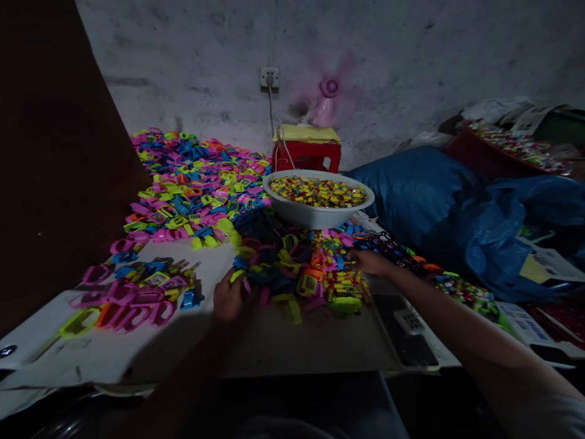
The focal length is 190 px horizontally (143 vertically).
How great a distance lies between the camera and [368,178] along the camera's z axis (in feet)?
2.569

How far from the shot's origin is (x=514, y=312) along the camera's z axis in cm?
47.6

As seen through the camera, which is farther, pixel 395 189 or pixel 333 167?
pixel 333 167

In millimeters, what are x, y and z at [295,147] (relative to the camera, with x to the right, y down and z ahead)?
(13, -396, 796)

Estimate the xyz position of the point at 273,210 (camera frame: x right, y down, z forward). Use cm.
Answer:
(-6.4, -4.0, 64.1)

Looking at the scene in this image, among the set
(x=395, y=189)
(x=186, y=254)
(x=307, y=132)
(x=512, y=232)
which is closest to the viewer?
(x=512, y=232)

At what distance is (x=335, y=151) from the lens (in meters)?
0.837

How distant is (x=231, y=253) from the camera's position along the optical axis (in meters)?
0.553

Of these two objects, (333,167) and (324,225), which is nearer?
(324,225)

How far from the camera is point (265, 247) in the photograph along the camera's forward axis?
54.2 centimetres

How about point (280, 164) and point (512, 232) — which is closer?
point (512, 232)

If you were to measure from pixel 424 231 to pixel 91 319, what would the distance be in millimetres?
826

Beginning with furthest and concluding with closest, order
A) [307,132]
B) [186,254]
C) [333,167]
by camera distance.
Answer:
1. [333,167]
2. [307,132]
3. [186,254]

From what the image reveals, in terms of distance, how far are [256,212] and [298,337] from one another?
454 millimetres

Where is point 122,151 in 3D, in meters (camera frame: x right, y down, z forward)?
(-0.532, -0.281, 0.581)

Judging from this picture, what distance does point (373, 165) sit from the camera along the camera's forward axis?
32.21 inches

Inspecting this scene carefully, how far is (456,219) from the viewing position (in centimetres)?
49.5

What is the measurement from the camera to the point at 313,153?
0.823 metres

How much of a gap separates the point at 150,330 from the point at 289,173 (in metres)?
0.675

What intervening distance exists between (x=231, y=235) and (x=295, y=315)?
334mm

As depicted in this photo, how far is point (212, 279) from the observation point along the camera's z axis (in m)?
0.470

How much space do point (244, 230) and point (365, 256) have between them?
358mm

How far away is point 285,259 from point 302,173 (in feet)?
1.428
